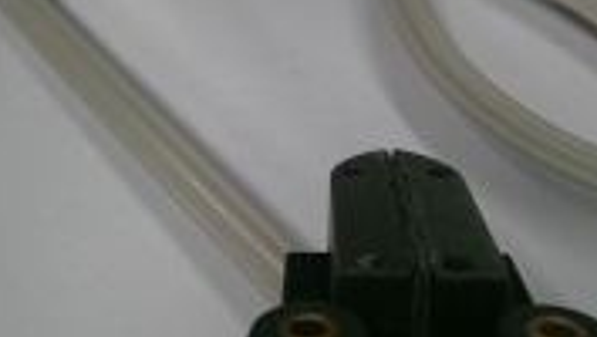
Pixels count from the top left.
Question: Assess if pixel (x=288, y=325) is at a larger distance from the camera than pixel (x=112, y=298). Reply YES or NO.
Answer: NO

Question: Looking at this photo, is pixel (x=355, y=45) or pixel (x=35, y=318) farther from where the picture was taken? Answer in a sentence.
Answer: It's pixel (x=355, y=45).

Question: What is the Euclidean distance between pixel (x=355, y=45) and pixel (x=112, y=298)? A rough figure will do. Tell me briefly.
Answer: Straight line: 8 centimetres.

